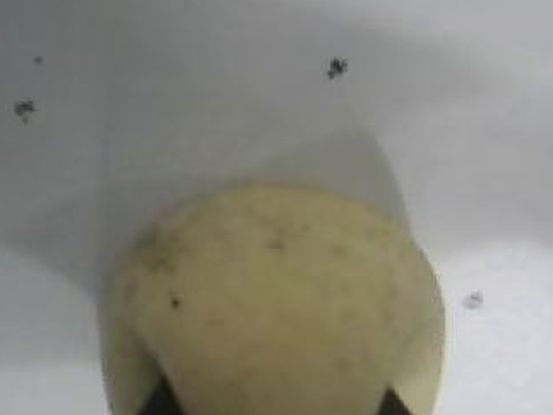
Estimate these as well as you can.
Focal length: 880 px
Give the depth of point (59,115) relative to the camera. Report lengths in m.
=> Roughly 0.135 m from the viewpoint.
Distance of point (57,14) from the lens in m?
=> Estimated at 0.135 m.
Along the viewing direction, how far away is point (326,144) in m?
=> The camera is 0.137 m from point (326,144).
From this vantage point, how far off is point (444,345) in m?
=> I'd estimate 0.148 m.
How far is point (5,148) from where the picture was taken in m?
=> The depth is 0.137 m.
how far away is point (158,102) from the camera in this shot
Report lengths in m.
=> Looks like 0.135 m.
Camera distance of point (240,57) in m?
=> Roughly 0.134 m.
